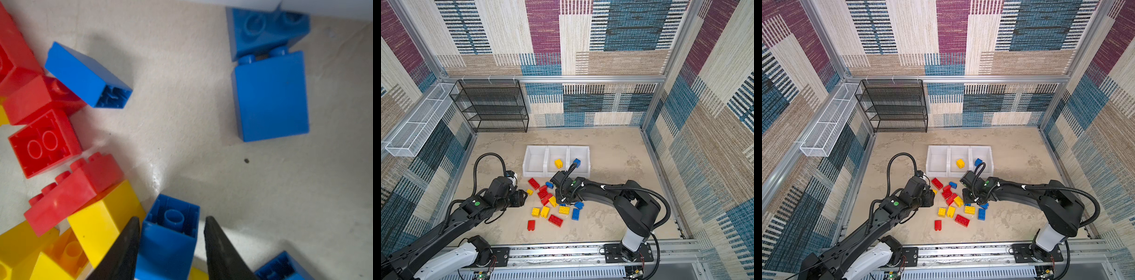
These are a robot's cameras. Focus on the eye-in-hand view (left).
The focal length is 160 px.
How far is the bench at (265, 193) to the blue lego at (169, 244)? Reply in plain English.
That's roughly 69 mm.
What depth does the camera see the bench at (265, 193) at? Reply in plain English.
110 mm, roughly.
The blue lego at (169, 244): less than 60 mm from camera?
no
I need to know which of point (246, 141) and point (16, 175) is farther from the camera. Reply in plain English.
It would be point (16, 175).
distance from camera to point (259, 63)? Reply in plain English.
I'd estimate 85 mm.
need distance point (125, 220) to point (16, 175)
Reply in plain English.
Approximately 131 mm.
